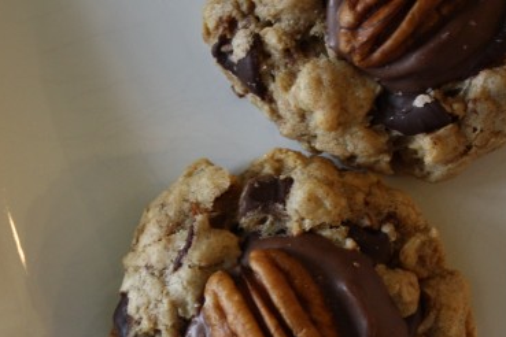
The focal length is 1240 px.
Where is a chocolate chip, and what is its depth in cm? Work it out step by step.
Location: (410, 114)
Edge pixels: (376, 107), (451, 121)
Apparent size = √((451 − 376)² + (121 − 107)²) = 76 px
Actual size ≈ 1.5 cm
Depth = focal length × actual size ÷ apparent size = 1240 × 1.5 ÷ 76 = 24.5 cm
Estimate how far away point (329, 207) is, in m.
0.240
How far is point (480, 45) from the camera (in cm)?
23.6
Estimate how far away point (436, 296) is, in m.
0.249
